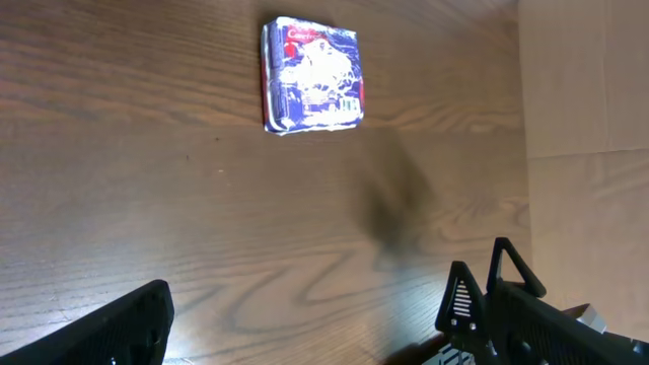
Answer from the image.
Q1. So is the packet at pixel (311, 73) left of the fingers, or right of them?
A1. Left

Q2. What distance along the pointing axis separates the jaws from the packet at pixel (311, 73)? A rough figure will do.
A2. 0.31 meters

Q3. How far is the packet at pixel (311, 73) from the tool's pointing line, up or down, in the wrist camera image? A rough figure will do.
A3. 0.02 meters up

